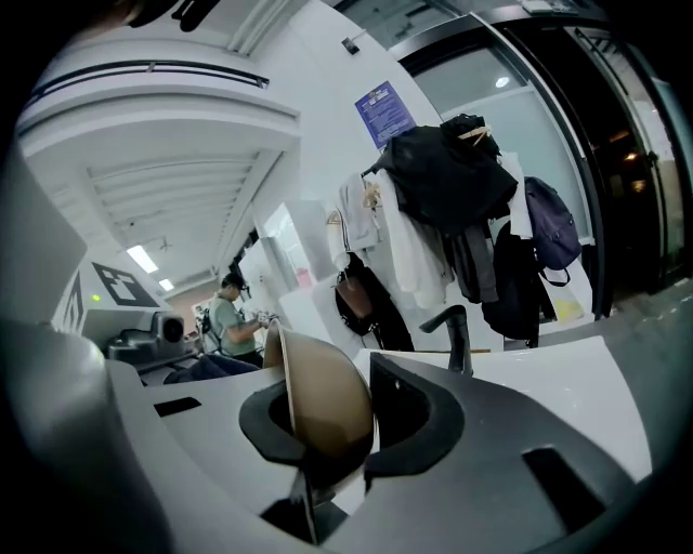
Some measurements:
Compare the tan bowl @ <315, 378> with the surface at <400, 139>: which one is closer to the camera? Comparing the tan bowl @ <315, 378> and the surface at <400, 139>, the smaller distance from the camera belongs to the tan bowl @ <315, 378>.
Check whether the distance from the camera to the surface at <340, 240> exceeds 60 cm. yes
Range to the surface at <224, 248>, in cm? Relative to the camera, the surface at <224, 248> sits at a depth of 316.6 cm.
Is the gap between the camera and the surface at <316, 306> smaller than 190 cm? yes
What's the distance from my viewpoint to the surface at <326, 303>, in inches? From the viewpoint of this photo, the surface at <326, 303> is 43.1 in away.
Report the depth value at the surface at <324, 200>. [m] The depth of the surface at <324, 200> is 1.290 m.
